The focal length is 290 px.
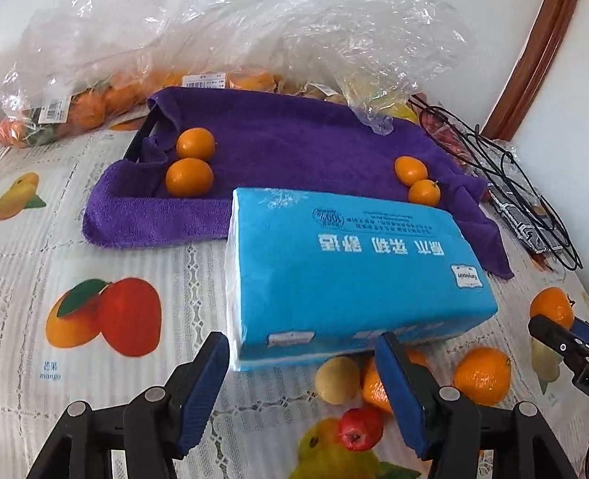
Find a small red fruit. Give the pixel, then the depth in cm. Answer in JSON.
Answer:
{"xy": [359, 428], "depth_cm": 11.5}

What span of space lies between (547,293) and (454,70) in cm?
51.2

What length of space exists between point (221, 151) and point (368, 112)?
0.162 meters

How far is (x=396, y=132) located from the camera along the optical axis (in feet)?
1.161

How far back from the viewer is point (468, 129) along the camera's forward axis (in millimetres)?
429

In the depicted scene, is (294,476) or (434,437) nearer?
(434,437)

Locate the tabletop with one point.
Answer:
(5,276)

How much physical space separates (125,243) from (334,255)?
0.135 metres

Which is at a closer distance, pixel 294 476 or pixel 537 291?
pixel 294 476

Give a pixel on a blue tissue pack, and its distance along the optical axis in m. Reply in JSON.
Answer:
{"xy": [350, 276], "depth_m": 0.124}

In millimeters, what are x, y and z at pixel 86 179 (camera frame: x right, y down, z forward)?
(-186, -59, 205)

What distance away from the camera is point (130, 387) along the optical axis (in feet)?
0.388

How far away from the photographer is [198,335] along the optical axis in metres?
0.149

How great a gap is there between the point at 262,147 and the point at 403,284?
0.207m

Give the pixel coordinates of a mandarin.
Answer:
(551, 307)

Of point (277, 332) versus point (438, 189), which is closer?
point (277, 332)

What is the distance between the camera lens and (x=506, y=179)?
354 mm

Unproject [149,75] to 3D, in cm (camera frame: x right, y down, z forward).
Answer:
(-17.4, -20.0, 27.3)

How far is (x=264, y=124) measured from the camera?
0.316 metres

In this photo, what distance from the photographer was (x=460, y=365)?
15.3 centimetres

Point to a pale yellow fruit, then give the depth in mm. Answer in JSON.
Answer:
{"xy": [337, 380], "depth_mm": 130}

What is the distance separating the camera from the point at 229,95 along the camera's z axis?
0.297 meters

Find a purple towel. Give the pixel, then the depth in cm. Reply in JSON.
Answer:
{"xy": [289, 150], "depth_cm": 28.6}
